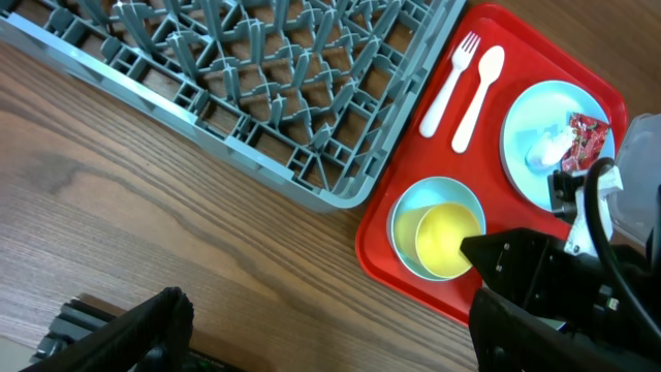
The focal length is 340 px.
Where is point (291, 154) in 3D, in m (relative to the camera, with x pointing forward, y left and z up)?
(0.391, 0.046, 0.038)

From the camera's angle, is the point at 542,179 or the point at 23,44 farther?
the point at 542,179

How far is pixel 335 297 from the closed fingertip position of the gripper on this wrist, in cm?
31.9

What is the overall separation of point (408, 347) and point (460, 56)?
38.2 cm

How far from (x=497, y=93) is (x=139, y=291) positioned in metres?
0.507

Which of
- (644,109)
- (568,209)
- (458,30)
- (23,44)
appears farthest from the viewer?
(644,109)

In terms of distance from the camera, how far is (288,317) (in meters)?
0.386

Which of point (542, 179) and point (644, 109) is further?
point (644, 109)

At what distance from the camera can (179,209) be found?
14.52 inches

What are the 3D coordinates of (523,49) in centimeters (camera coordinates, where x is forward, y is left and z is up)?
(47.2, -27.3, 19.6)

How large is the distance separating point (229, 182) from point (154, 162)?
0.272ft

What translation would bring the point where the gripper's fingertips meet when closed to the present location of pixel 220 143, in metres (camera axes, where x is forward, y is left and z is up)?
(0.197, 0.096, 0.072)

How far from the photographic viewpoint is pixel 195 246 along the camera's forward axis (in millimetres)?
370

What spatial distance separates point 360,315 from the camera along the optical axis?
40.4 cm

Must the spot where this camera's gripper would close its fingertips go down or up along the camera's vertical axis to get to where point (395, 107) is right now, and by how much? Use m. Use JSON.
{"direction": "up", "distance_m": 0.115}

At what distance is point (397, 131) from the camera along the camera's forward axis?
0.319m

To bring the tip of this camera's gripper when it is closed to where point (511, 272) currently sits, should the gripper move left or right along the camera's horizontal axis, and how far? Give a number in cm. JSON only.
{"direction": "right", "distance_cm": 15.2}

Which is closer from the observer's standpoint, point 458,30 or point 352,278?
point 352,278

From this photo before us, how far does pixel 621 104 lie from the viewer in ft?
1.595

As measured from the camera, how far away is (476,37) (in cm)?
44.9

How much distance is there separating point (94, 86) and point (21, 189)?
5.06 inches

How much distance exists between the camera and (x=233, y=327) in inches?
14.72

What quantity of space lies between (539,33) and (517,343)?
1.731ft

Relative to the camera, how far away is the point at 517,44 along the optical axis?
1.544 ft

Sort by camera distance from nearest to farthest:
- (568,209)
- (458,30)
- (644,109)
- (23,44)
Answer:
(568,209) → (23,44) → (458,30) → (644,109)

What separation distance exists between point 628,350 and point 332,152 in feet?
0.999

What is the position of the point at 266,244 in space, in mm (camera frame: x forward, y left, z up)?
(386, 74, -66)
